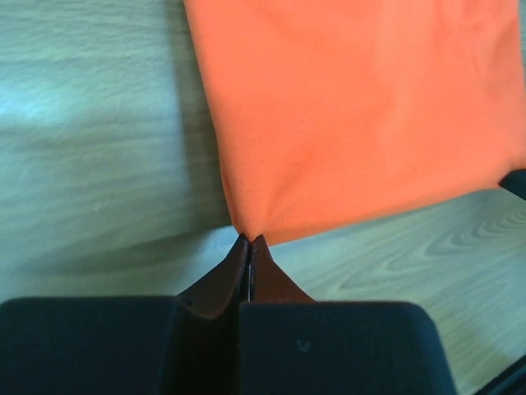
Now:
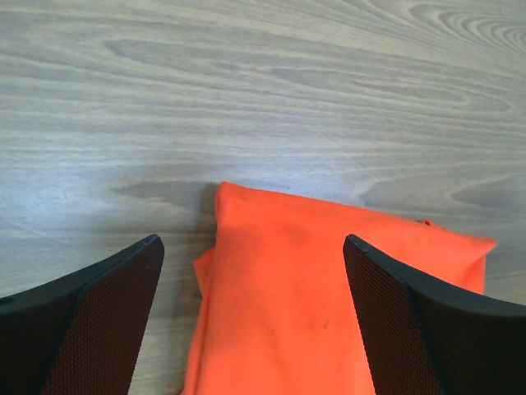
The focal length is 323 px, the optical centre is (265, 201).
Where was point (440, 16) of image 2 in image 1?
out of view
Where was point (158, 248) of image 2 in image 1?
on the gripper
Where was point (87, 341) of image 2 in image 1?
on the gripper
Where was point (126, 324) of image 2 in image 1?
on the gripper
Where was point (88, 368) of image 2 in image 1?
on the gripper
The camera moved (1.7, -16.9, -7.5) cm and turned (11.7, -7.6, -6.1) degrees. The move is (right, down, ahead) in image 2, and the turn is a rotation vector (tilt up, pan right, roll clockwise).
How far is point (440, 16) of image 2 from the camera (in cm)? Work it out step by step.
Match in image 1: out of view, so can't triangulate
Depth by eye ≈ 30.3 cm
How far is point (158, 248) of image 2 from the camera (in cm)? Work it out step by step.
Match in image 1: it moves with the camera, so can't triangulate
Depth by eye ≈ 14.3 cm
